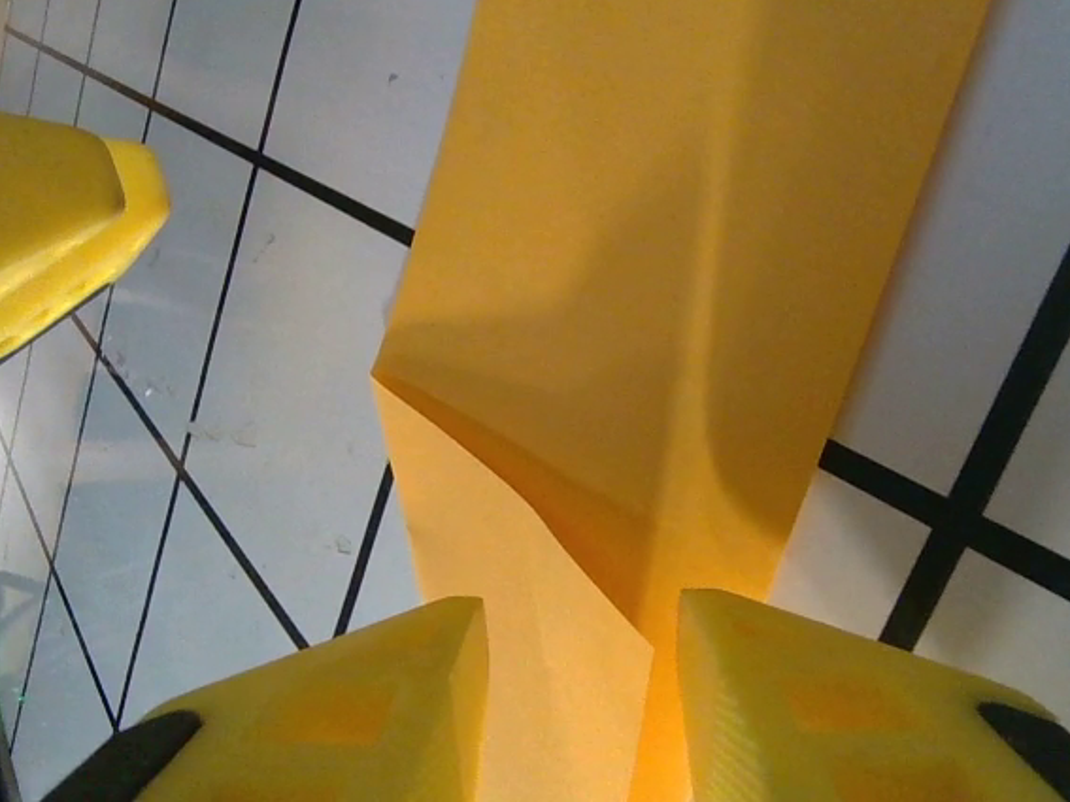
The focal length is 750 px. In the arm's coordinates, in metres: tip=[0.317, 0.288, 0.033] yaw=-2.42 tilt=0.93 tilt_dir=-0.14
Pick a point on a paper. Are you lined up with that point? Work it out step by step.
Paper: pixel (714, 236)
Where the gripper would land, going straight down: (672, 612)
Error right in the picture: about 0.012 m
Error up in the picture: about 0.053 m
Picture right, in the arm's axes = (cos(yaw), sin(yaw)) = (cos(-2.42), sin(-2.42)) = (-0.751, -0.661)
Picture up, in the arm's axes = (-sin(yaw), cos(yaw)) = (0.661, -0.751)
Move = error right * picture right + error up * picture up = 0.012 * (-0.751, -0.661) + 0.053 * (0.661, -0.751) = (0.026, -0.048) m
New position = tip + move = (0.317, 0.288) + (0.026, -0.048) = (0.343, 0.240) m
Distance to move = sqrt(0.026^2 + (-0.048)^2) = 0.055 m
Lined up (within 0.02 m)? 0.055 >= 0.02, so no
